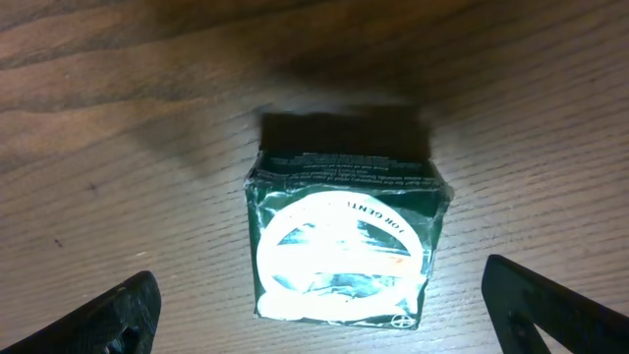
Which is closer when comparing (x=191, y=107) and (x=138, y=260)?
(x=191, y=107)

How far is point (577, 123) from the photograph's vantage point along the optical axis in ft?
0.35

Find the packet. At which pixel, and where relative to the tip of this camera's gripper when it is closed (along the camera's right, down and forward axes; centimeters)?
(343, 241), offset (1.1, -1.3, 1.0)

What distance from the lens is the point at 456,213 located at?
0.12 meters

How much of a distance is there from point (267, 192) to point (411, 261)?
5.3 centimetres

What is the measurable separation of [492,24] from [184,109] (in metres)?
0.10

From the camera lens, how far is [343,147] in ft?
0.38

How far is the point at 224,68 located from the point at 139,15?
0.102 feet

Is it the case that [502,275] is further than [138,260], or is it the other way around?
[138,260]

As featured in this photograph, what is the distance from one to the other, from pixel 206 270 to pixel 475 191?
0.385 ft

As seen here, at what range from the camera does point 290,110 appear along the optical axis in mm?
111

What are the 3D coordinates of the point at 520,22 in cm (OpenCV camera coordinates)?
(6.4, -4.7, 9.6)

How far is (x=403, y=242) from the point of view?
103mm

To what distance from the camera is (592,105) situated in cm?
10.5

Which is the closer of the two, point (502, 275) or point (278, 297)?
point (502, 275)

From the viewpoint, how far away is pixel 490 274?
91 millimetres

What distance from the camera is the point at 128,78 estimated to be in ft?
0.36

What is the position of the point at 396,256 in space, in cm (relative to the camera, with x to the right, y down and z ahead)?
(2.8, 2.7, 10.6)
